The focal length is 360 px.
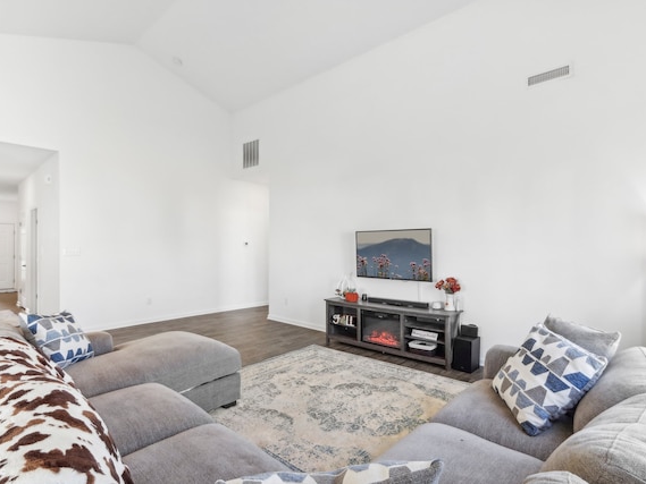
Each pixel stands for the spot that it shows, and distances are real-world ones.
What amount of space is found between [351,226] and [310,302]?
4.50 ft

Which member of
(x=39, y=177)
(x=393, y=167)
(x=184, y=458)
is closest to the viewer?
(x=184, y=458)

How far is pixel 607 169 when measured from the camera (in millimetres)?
3163

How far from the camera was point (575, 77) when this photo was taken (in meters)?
3.29

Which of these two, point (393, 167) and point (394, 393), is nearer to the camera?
point (394, 393)

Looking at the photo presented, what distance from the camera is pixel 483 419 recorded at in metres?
1.68

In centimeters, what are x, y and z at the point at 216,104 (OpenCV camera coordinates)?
(-198, -254, 668)

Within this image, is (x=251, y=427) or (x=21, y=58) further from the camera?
(x=21, y=58)

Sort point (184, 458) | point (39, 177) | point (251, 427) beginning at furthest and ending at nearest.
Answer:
1. point (39, 177)
2. point (251, 427)
3. point (184, 458)

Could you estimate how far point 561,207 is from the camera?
3.37 metres

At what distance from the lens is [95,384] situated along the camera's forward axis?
208 centimetres

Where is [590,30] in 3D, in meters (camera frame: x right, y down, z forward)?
(2.32, -1.84, 3.20)

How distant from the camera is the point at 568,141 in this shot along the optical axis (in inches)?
131

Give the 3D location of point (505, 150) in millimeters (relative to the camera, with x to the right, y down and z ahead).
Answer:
(1824, -920, 3668)

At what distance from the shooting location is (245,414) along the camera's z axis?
105 inches

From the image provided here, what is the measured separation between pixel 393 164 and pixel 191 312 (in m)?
4.29

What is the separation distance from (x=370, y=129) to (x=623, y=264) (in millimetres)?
3016

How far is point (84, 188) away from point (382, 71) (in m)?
4.47

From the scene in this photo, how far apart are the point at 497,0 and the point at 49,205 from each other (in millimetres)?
6437

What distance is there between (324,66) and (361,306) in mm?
3385

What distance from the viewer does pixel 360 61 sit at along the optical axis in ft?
15.9

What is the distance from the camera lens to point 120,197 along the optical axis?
5.57 m
